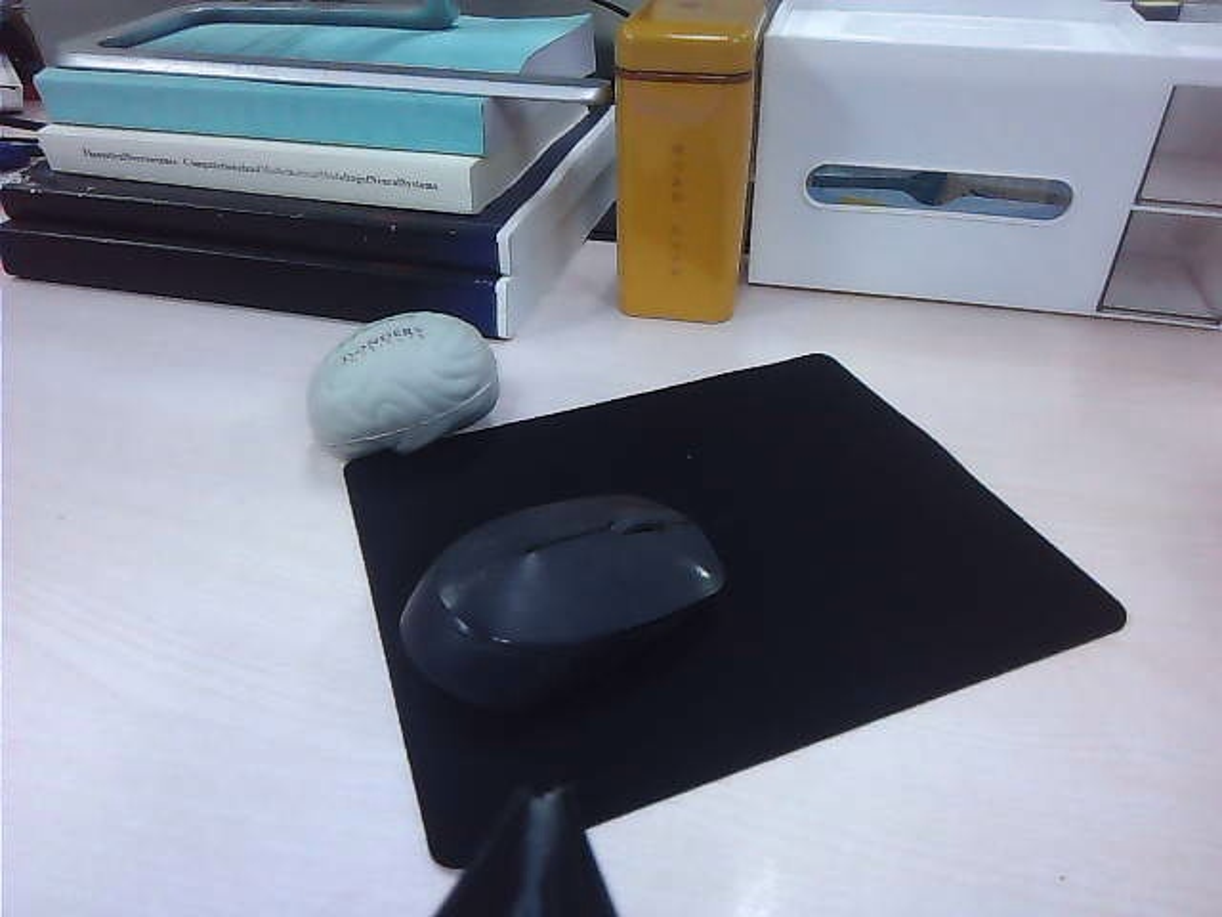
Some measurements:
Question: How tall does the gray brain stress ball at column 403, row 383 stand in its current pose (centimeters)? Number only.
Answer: 5.1

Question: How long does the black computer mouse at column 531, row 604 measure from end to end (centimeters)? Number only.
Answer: 9.5

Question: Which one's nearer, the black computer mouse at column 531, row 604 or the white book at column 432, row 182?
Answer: black computer mouse

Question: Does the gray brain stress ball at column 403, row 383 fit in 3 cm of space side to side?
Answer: No.

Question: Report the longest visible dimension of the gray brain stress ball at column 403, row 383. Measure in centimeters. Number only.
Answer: 7.3

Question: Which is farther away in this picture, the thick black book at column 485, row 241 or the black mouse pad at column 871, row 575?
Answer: thick black book

